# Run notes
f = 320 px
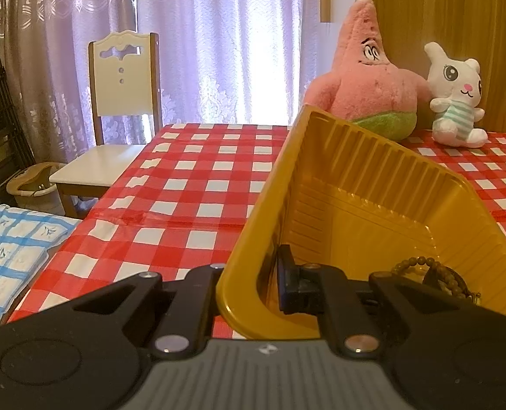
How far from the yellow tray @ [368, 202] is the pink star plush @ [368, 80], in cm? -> 21.9 cm
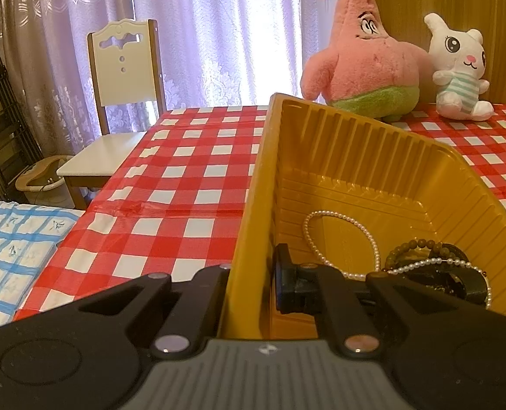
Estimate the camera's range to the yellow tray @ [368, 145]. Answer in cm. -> 30.4 cm
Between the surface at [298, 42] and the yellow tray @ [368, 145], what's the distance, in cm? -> 114.6 cm
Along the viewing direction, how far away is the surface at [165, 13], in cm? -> 121.4 cm
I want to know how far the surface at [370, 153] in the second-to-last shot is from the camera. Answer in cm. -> 30.1 cm
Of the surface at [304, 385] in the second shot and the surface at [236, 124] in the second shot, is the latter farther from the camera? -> yes
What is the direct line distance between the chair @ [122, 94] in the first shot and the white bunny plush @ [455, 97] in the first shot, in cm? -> 134.7 cm
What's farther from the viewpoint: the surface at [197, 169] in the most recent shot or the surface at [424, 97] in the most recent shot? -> the surface at [424, 97] in the most recent shot
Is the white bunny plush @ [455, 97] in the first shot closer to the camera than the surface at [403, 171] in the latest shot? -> no
